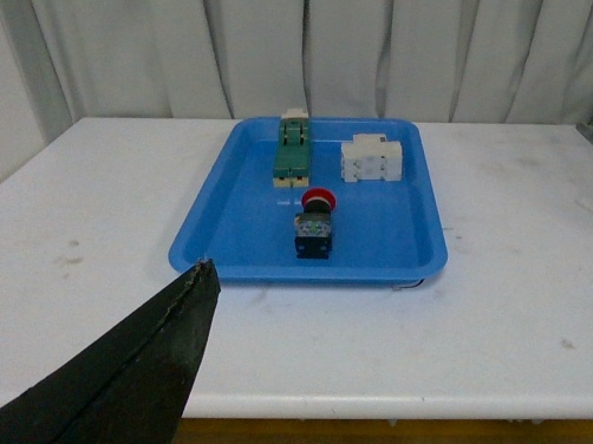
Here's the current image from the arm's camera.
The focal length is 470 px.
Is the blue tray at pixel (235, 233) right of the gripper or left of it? left
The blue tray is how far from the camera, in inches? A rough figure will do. 20 inches
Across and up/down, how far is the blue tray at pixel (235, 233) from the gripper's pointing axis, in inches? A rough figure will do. left: 6 inches, then down: 10 inches
